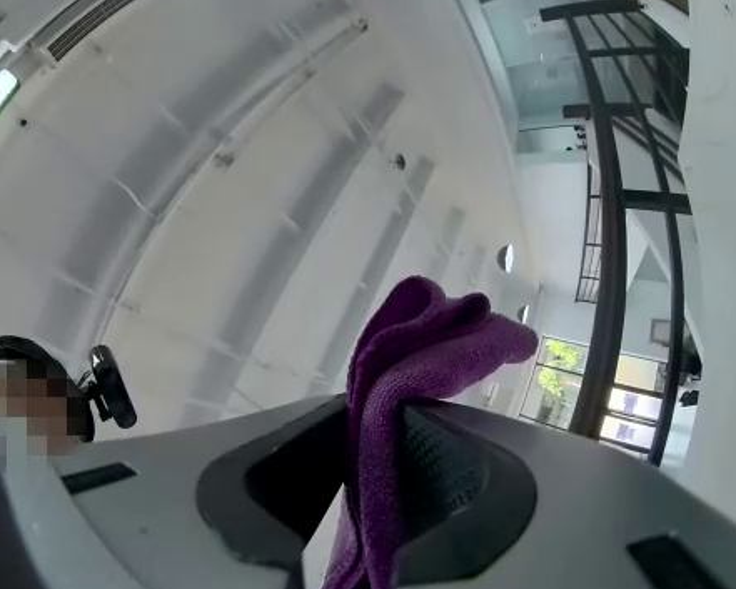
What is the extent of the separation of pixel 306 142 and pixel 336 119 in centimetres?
64.3

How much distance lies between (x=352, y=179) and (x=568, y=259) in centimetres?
591.7

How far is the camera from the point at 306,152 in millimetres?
2795

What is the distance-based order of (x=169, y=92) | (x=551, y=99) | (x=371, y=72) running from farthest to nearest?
(x=551, y=99) → (x=371, y=72) → (x=169, y=92)

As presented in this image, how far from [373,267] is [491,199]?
3303 mm

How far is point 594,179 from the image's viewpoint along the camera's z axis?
3431 mm

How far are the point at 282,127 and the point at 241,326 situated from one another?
2326 mm

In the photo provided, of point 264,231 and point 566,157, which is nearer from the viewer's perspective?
point 264,231

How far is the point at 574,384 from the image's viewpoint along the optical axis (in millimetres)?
6025

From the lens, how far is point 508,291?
24.955ft

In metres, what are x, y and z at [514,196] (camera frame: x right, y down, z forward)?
(3.143, -2.070, 4.694)

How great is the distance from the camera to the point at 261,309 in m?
2.750

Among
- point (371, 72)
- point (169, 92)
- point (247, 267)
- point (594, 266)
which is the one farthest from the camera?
point (594, 266)

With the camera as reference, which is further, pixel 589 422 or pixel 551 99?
pixel 551 99

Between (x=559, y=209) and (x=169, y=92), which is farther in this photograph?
(x=559, y=209)

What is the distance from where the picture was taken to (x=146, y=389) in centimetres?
193.3

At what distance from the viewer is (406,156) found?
4.174 m

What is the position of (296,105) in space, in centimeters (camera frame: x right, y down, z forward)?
(-87.6, -225.5, 251.9)

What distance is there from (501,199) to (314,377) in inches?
203.96

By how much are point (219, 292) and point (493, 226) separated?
5.996 metres

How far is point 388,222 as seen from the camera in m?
4.237

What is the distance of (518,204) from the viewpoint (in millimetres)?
4853

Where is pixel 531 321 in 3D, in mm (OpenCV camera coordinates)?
(5099, 895, 7091)
